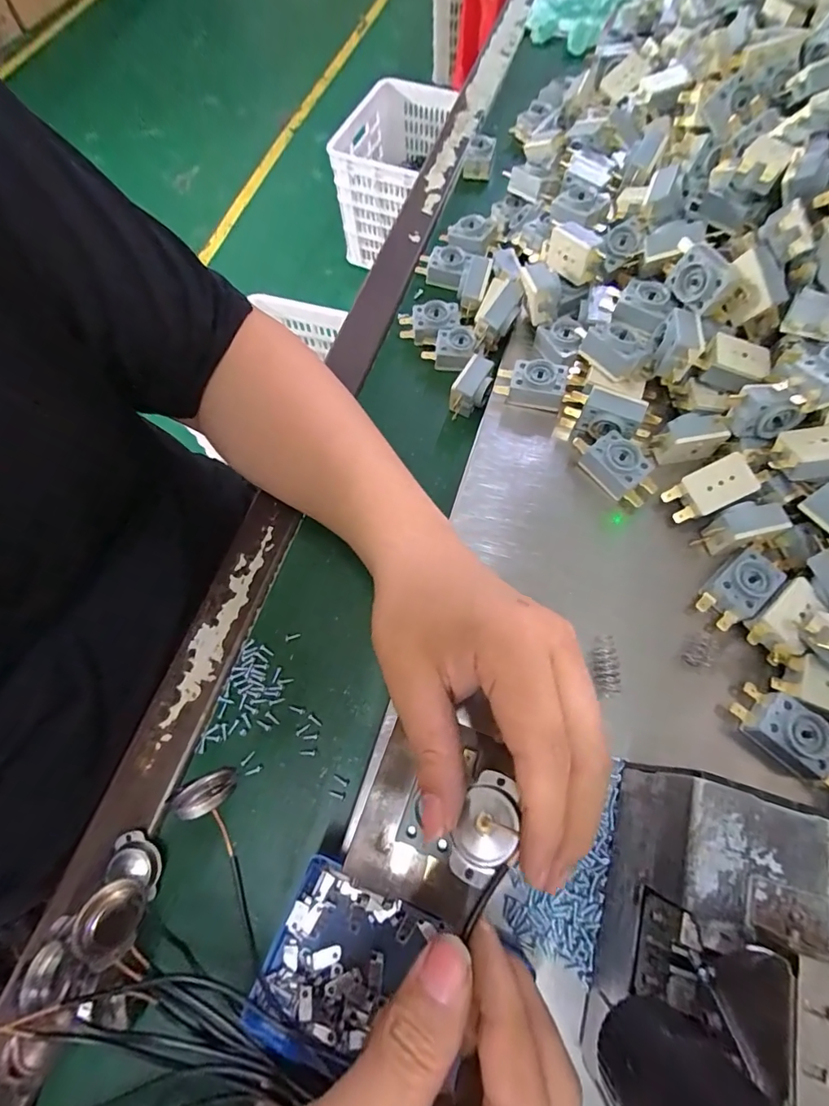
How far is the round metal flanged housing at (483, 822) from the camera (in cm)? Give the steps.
Edges: (509, 778), (467, 883)
Actual size ~ 4.0 cm
Size in pixels = sqrt((509 - 467)**2 + (883 - 778)**2) = 113 px
Focal length ~ 480 px
Distance from the camera = focal length * actual size / size in pixels = 480 * 4.0 / 113 = 17.0 cm
